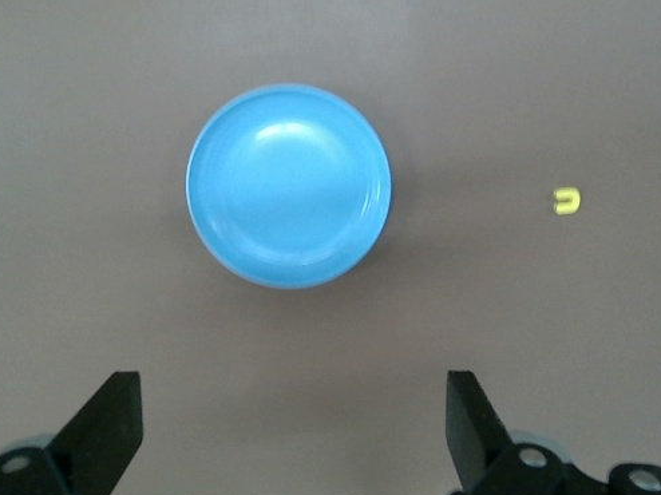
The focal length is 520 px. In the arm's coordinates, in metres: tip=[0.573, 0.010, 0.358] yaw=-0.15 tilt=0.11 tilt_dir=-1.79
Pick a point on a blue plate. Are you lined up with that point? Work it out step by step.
Blue plate: at (289, 186)
Where the gripper would land: (320, 176)
Error right in the image: about -0.031 m
Error up in the image: about -0.010 m
Image right, in the arm's axes = (cos(yaw), sin(yaw)) = (cos(-0.15), sin(-0.15)) = (0.989, -0.149)
Image up, in the arm's axes = (-sin(yaw), cos(yaw)) = (0.149, 0.989)
Move = error right * image right + error up * image up = -0.031 * (0.989, -0.149) + (-0.010) * (0.149, 0.989) = (-0.032, -0.005) m
Goal = tip + move = (0.573, 0.010) + (-0.032, -0.005) = (0.541, 0.005) m
Length of the move = sqrt((-0.032)^2 + (-0.005)^2) = 0.032 m
Lined up (within 0.02 m)? 0.032 >= 0.02, so no
